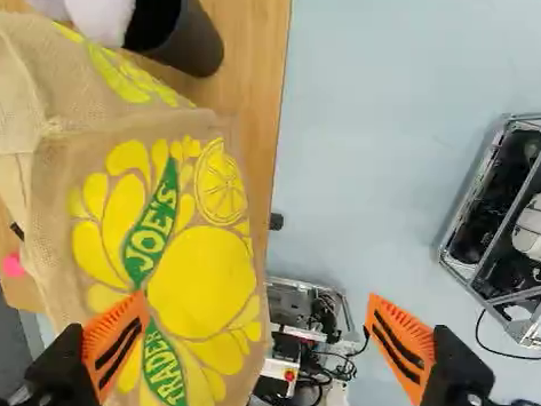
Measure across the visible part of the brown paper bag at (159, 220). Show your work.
True size ≈ 27.3 cm
Opposite edges: (35, 276), (244, 183)
Size in the image = √((244 − 35)² + (276 − 183)²) = 229 px
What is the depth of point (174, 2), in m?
0.310
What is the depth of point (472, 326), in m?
1.223
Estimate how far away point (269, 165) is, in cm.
44.1
